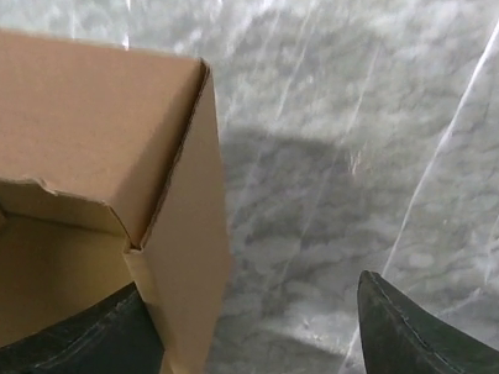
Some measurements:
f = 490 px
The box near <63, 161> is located 7.0 centimetres from the end effector's fingertips.
